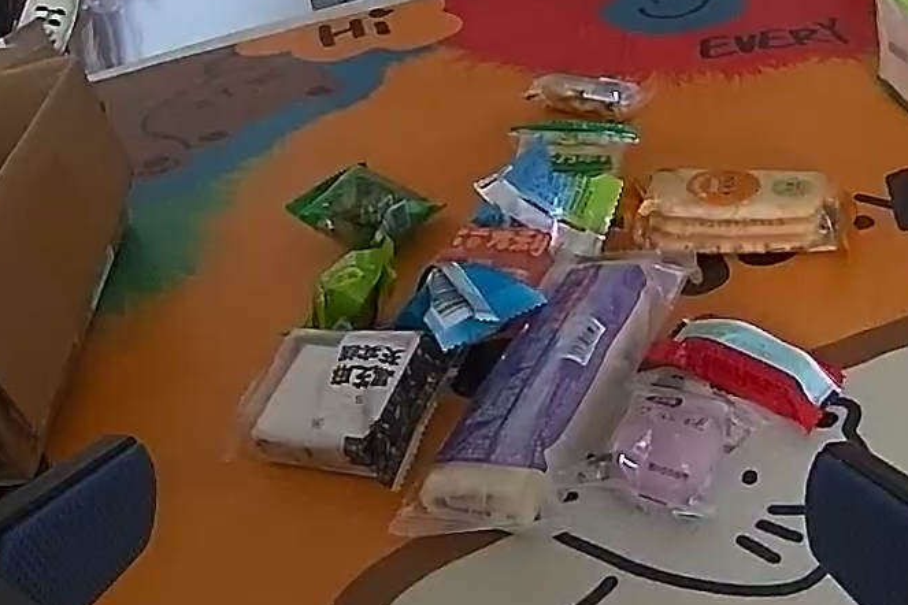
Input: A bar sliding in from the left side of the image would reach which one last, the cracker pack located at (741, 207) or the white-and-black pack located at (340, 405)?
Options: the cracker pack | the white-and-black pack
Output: the cracker pack
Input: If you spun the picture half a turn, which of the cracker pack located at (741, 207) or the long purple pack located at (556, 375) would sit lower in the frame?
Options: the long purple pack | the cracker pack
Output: the cracker pack
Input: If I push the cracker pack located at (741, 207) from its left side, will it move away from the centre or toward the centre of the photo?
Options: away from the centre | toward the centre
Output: away from the centre
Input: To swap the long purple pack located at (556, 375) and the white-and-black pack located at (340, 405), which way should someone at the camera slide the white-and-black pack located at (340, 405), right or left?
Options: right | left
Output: right
